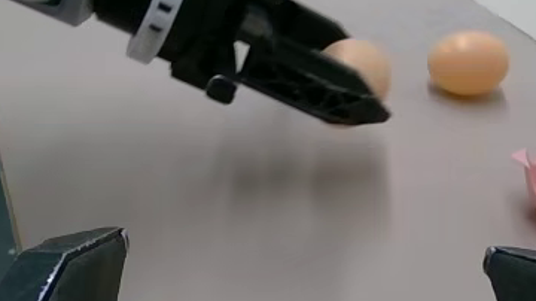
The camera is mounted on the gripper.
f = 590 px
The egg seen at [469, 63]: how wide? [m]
0.048 m
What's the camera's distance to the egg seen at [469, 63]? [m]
0.356 m
